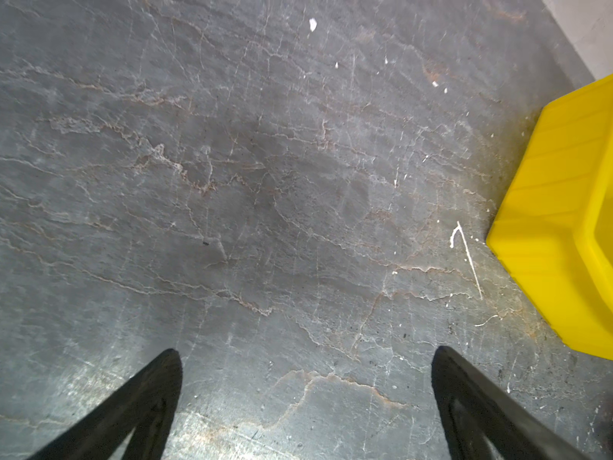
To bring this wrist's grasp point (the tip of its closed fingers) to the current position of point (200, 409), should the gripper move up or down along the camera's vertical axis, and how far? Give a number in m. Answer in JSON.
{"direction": "down", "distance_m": 0.045}

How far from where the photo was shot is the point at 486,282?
24.2cm

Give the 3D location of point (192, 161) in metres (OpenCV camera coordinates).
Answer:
(-0.070, -0.040, 0.158)

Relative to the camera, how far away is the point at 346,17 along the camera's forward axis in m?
0.216

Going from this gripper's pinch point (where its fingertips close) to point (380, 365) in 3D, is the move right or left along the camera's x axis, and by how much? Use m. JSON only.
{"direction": "right", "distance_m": 0.054}

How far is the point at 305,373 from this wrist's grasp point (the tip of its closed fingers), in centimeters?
8.2

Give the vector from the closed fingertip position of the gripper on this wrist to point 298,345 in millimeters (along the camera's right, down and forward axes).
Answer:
(-5, 22, 73)

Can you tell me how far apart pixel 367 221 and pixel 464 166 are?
0.422 feet

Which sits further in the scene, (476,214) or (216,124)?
(476,214)

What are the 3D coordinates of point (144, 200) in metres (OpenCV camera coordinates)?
(-0.092, -0.016, 0.146)

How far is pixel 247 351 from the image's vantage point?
0.157 m

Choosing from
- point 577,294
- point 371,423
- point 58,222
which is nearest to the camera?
point 58,222

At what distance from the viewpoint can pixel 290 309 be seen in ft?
0.557

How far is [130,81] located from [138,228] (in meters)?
0.082

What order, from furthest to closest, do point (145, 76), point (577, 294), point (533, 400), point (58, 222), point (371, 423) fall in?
1. point (533, 400)
2. point (577, 294)
3. point (371, 423)
4. point (145, 76)
5. point (58, 222)

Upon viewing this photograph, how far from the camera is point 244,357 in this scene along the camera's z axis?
156 millimetres

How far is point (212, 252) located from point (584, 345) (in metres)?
0.359

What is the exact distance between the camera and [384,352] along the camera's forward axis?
0.192 metres

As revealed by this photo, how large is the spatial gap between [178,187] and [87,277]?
6.2 centimetres

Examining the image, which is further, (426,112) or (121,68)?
(426,112)

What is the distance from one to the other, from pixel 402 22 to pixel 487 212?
0.191 m

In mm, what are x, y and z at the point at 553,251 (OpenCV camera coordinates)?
(196, 16, 204)

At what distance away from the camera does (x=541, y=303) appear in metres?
0.250

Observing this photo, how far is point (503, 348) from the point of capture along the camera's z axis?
24.0 centimetres

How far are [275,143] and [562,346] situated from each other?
0.354m

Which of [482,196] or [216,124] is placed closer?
[216,124]

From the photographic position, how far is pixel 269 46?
0.185m
